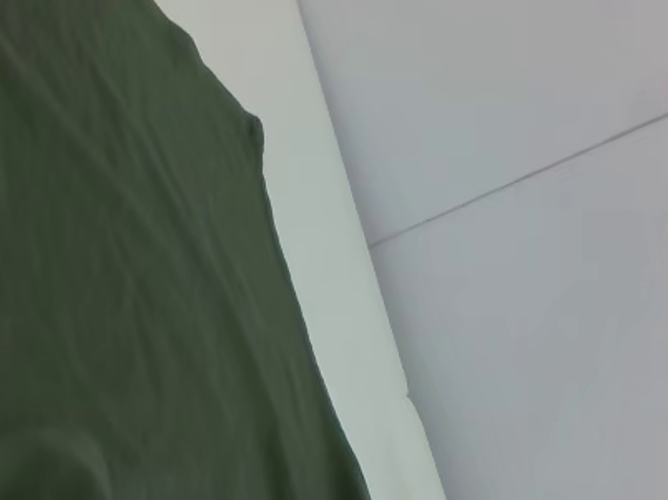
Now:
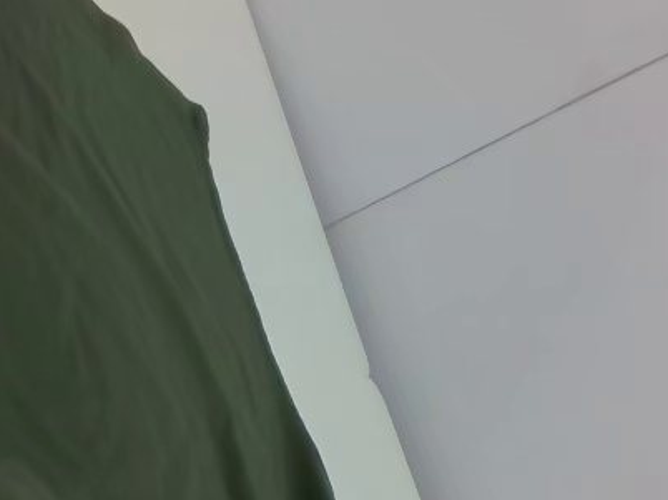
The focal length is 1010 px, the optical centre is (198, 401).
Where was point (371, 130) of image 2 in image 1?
[420, 153]
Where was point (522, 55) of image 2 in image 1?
[576, 85]
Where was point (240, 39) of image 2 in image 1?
[294, 56]
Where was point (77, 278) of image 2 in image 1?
[138, 275]
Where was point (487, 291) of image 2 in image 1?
[530, 318]
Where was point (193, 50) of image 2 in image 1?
[251, 64]
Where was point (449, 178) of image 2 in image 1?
[496, 204]
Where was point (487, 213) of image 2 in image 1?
[533, 240]
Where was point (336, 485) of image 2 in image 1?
out of view
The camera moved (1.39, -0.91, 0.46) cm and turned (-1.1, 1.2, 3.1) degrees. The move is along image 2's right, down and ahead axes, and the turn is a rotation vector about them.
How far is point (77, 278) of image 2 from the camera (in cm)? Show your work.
Match in image 1: (138, 275)
Lens distortion: small
With the camera's turn undone = (138, 275) rotated by (1.1, -1.2, -3.1) degrees = (109, 259)
Disparity in x = 109 - 77 = 32 px
Pixels from centre = 109 - 198 = -89 px
Depth = (focal length · move right - pixels from centre · move ahead) / disparity = (1010 · 1.39 - (-89) · 0.46) / 32 = (1403.9 - (-40.94)) / 32 = 1444.84 / 32 = 45.2 cm
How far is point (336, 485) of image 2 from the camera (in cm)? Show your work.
Match in image 1: out of view, so can't triangulate
Estimated depth ≈ 70.3 cm
